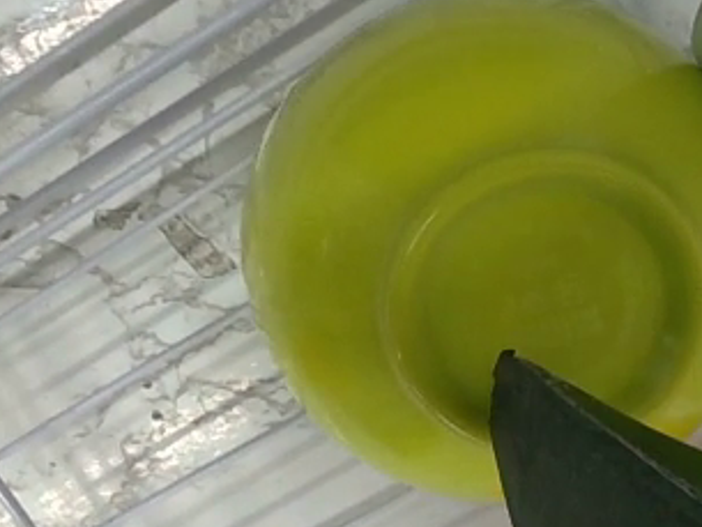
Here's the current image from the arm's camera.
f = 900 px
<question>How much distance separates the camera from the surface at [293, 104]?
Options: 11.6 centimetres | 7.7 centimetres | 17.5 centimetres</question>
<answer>17.5 centimetres</answer>
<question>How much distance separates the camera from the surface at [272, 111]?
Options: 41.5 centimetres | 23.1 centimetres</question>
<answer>23.1 centimetres</answer>
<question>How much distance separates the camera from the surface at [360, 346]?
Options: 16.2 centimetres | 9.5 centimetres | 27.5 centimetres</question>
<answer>16.2 centimetres</answer>
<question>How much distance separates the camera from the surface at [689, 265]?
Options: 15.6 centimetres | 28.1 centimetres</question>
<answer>15.6 centimetres</answer>
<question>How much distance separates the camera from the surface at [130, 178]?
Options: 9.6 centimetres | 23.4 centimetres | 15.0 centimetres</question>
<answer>23.4 centimetres</answer>
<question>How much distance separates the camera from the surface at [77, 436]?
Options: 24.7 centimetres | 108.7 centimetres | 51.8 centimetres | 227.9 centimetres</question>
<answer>24.7 centimetres</answer>
